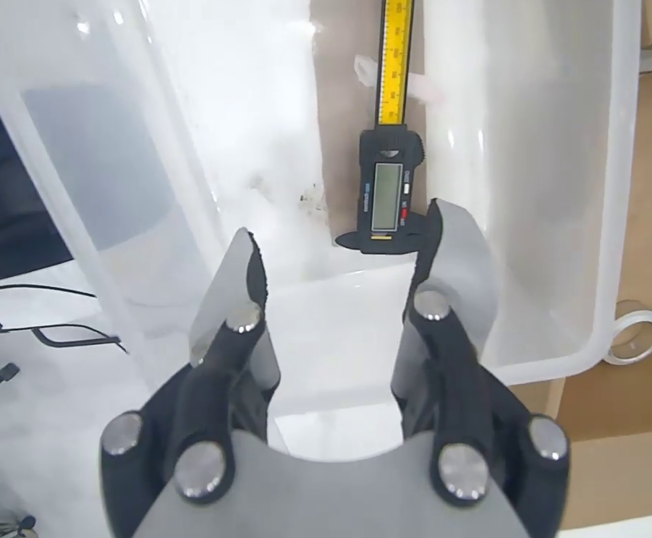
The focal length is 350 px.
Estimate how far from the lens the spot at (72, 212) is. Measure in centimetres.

12.3 cm.

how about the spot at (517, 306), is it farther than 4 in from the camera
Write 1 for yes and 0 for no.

1

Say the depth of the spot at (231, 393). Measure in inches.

I'd say 2.9 in.

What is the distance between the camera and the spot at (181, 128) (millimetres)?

About 194 mm from the camera.

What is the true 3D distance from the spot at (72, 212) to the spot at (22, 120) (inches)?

Estimated: 1.3 in.

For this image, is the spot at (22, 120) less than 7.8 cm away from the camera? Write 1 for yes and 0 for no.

0

